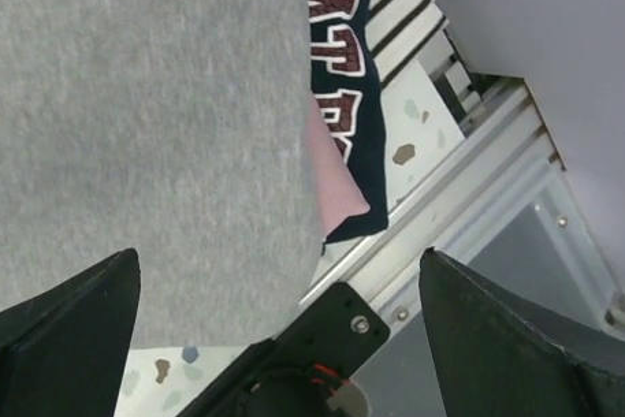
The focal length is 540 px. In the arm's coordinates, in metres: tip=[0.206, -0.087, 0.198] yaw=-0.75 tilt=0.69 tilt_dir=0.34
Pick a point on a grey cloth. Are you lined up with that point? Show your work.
Grey cloth: pixel (40, 122)
Where the gripper would land if it went straight down: (186, 169)
Gap right in the picture ≈ -0.063 m
Gap up in the picture ≈ 0.026 m
Picture right, in the arm's axes = (cos(yaw), sin(yaw)) = (cos(-0.75), sin(-0.75)) = (0.732, -0.682)
Picture up, in the arm's axes = (-sin(yaw), cos(yaw)) = (0.682, 0.732)
Move = gap right × picture right + gap up × picture up = -0.063 × (0.732, -0.682) + 0.026 × (0.682, 0.732) = (-0.028, 0.062) m
New position = tip + move = (0.206, -0.087) + (-0.028, 0.062) = (0.178, -0.025) m
Distance to move = √((-0.028)² + 0.062²) = 0.068 m
Lined up (within 0.02 m)? 0.068 ≥ 0.02, so no
